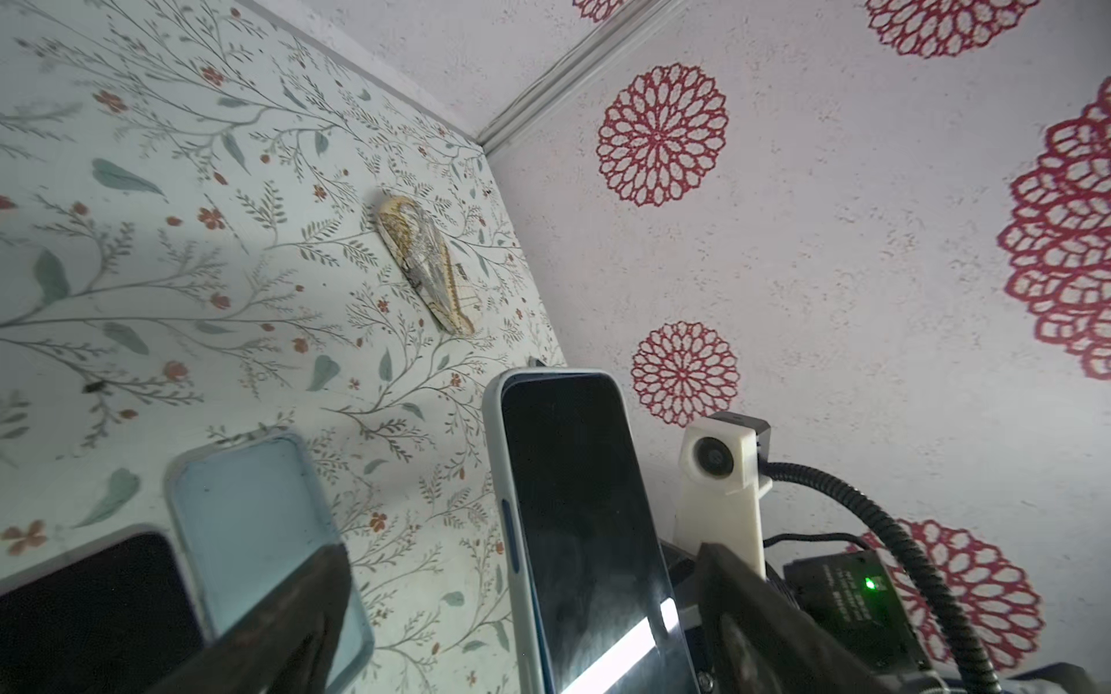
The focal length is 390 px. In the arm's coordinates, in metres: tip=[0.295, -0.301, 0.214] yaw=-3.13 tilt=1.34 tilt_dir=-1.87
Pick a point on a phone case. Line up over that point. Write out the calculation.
Phone case: pixel (522, 601)
Spot straight below the gripper: (196, 632)
Gap right in the picture ≈ 0.029 m
Gap up in the picture ≈ 0.000 m
Picture right, in the arm's axes = (cos(yaw), sin(yaw)) = (cos(-3.13), sin(-3.13)) = (-1.000, -0.012)
Picture up, in the arm's axes = (-sin(yaw), cos(yaw)) = (0.012, -1.000)
Move = gap right · picture right + gap up · picture up = 0.029 · (-1.000, -0.012) + 0.000 · (0.012, -1.000) = (-0.029, 0.000) m
Target = tip + move = (0.295, -0.301) + (-0.029, 0.000) = (0.266, -0.301) m
Distance to move = √((-0.029)² + 0.000²) = 0.029 m
Lined up before moving (within 0.02 m)? 0.029 ≥ 0.02, so no
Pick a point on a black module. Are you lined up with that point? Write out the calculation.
Black module: pixel (877, 632)
Spot straight below the gripper: (196, 632)
Gap right in the picture ≈ 0.234 m
Gap up in the picture ≈ 0.004 m
Picture right, in the arm's axes = (cos(yaw), sin(yaw)) = (cos(-3.13), sin(-3.13)) = (-1.000, -0.012)
Picture up, in the arm's axes = (-sin(yaw), cos(yaw)) = (0.012, -1.000)
Move = gap right · picture right + gap up · picture up = 0.234 · (-1.000, -0.012) + 0.004 · (0.012, -1.000) = (-0.234, -0.007) m
Target = tip + move = (0.295, -0.301) + (-0.234, -0.007) = (0.061, -0.308) m
Distance to move = √((-0.234)² + (-0.007)²) = 0.234 m
Lined up (within 0.02 m)? 0.234 ≥ 0.02, so no
